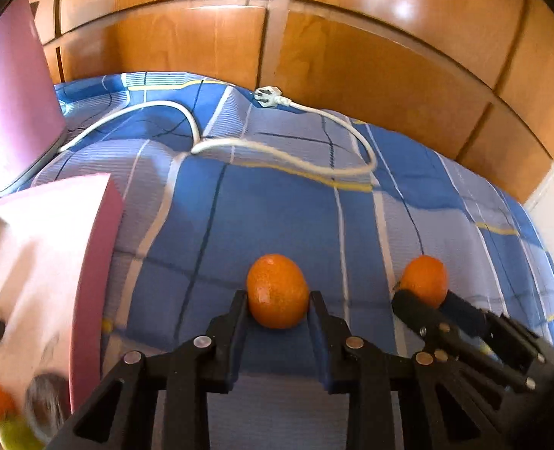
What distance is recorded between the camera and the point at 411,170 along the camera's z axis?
0.249 metres

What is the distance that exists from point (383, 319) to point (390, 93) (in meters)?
0.316

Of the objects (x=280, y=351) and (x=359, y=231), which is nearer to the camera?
(x=280, y=351)

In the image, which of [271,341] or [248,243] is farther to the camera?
[248,243]

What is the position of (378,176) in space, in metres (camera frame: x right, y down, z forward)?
(0.104, -0.051, 0.223)

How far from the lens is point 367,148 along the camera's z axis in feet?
0.833

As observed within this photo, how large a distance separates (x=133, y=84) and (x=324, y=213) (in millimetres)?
324

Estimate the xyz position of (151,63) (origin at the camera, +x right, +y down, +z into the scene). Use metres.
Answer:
(-0.184, -0.243, 0.249)

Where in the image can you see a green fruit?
[15,439]

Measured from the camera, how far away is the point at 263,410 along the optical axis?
0.089 metres

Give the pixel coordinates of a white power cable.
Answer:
[279,153]

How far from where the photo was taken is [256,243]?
0.494 feet

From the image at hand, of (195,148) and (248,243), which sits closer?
(248,243)

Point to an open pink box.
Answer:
[50, 259]

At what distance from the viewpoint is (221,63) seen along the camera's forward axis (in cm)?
26.4

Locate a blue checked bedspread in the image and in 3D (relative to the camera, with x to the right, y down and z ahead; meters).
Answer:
[412, 207], at (0.135, -0.019, 0.207)

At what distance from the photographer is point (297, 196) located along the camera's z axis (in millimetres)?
180

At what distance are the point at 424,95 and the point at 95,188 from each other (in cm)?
42.1

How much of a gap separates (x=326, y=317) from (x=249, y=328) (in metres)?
0.046

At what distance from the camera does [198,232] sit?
5.86 inches

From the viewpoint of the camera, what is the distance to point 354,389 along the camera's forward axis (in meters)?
0.059
